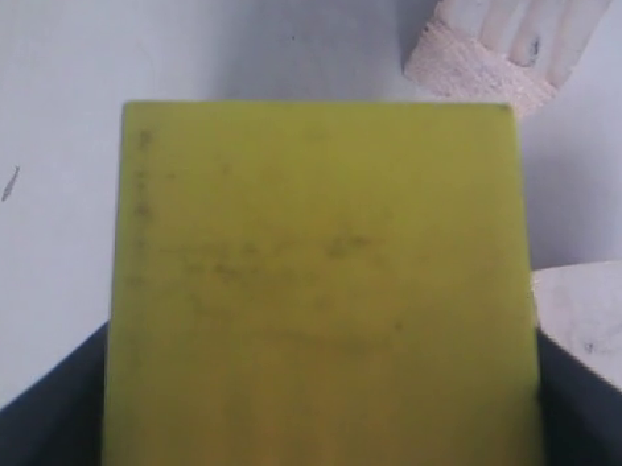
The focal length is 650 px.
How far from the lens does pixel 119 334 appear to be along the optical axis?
0.087 m

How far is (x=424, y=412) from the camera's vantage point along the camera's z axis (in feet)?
0.287

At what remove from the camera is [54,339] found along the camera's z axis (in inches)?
9.30

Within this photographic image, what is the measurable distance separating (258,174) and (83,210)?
17.2 centimetres

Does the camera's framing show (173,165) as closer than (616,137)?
Yes

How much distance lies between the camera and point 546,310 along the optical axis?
0.208m

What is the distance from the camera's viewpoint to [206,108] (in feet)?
0.305

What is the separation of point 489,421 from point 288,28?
0.684 feet

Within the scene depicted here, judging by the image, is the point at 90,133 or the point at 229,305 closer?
the point at 229,305

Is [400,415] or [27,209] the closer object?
[400,415]

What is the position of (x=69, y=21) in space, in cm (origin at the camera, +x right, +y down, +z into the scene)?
(-9.8, -8.5, 25.8)

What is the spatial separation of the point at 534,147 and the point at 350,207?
0.628 feet

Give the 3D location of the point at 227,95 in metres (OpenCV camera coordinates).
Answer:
(-0.033, -0.055, 0.256)

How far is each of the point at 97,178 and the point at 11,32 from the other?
0.234 ft

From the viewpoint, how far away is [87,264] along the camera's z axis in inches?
9.51

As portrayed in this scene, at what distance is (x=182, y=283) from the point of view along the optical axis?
8.8 centimetres

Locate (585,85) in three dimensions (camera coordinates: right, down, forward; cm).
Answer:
(11.3, -6.1, 26.7)

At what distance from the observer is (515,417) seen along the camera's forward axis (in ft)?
0.293

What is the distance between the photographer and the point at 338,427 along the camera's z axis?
0.085 metres

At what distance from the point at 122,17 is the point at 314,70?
0.268 feet

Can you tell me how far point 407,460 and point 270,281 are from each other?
0.093 ft
